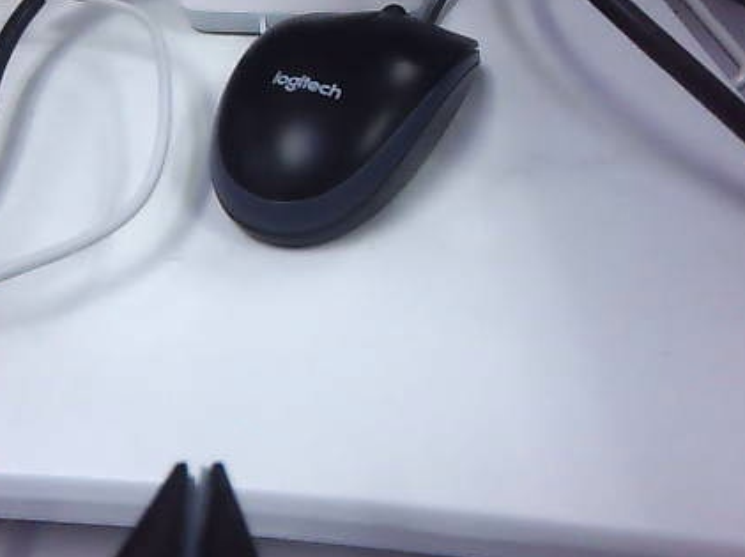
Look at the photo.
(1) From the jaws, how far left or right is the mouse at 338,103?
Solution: Right: 2.4 cm.
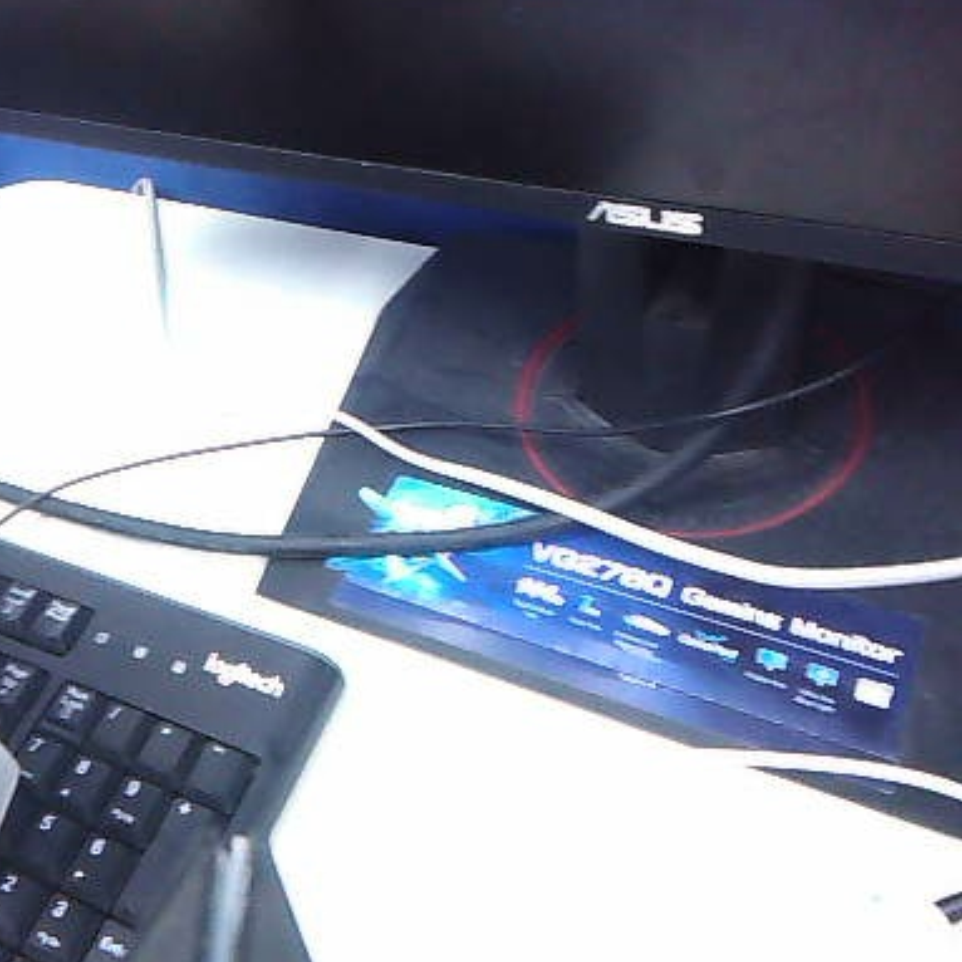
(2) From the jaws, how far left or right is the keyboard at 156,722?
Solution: Left: 5.3 cm.
